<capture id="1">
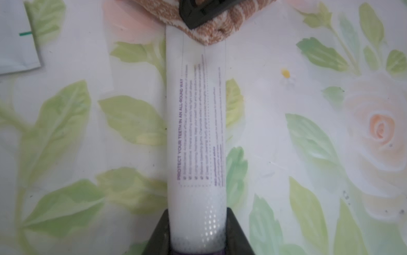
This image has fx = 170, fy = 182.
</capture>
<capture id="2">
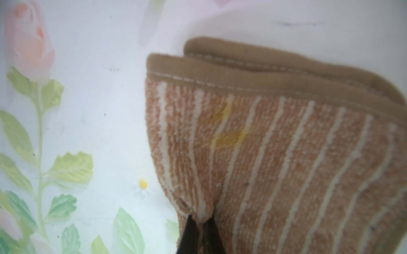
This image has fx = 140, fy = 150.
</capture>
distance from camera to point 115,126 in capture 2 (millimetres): 112
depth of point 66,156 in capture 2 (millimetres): 125
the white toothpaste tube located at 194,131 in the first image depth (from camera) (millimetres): 102
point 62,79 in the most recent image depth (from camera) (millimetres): 108
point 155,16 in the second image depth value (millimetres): 89
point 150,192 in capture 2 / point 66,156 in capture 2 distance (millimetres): 80
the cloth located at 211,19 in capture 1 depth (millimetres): 118
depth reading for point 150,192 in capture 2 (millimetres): 120
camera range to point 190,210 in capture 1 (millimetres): 81
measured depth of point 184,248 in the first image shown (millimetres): 75
